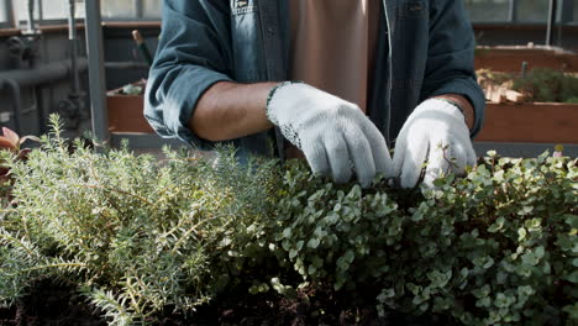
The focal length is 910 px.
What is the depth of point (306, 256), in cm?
101.0
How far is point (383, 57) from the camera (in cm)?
154.4
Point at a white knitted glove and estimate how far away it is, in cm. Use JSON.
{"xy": [329, 132], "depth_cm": 113.6}
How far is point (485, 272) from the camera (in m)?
0.97
